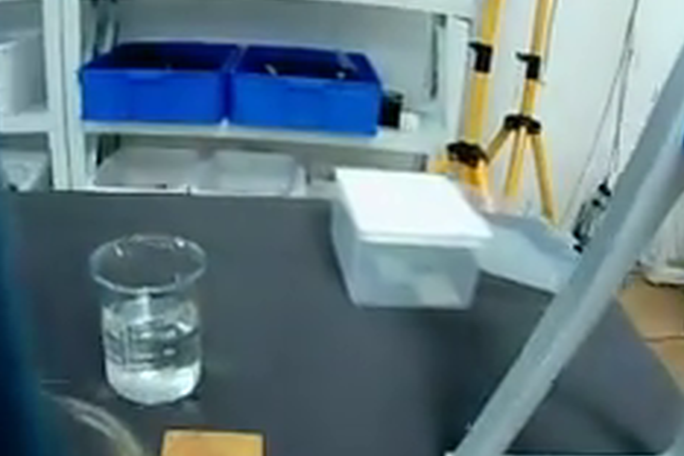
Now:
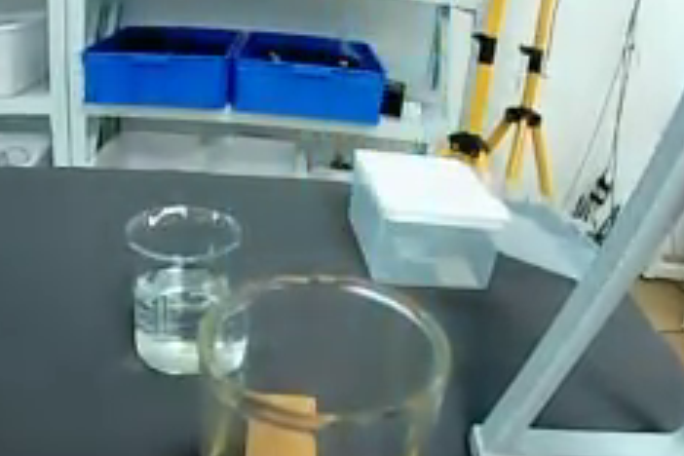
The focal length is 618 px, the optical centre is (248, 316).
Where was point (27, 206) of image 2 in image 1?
[11, 229]
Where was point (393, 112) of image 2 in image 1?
[390, 123]
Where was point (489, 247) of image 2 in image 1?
[471, 264]
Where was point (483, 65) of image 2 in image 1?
[480, 74]
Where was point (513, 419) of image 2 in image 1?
[486, 445]
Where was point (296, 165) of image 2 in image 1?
[295, 178]
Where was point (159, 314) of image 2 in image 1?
[126, 344]
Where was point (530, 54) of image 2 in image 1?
[527, 61]
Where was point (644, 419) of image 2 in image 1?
[629, 441]
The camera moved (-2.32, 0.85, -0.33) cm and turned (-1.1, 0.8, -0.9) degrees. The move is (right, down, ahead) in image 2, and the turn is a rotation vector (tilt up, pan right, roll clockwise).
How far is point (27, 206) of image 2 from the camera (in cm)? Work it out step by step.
Match in image 1: (11, 229)
Lens distortion: too large to triangulate
Depth by eye ~ 55.5 cm
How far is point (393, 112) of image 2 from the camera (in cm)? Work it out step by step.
Match in image 1: (390, 123)
Lens distortion: too large to triangulate
Depth by eye ~ 175.0 cm
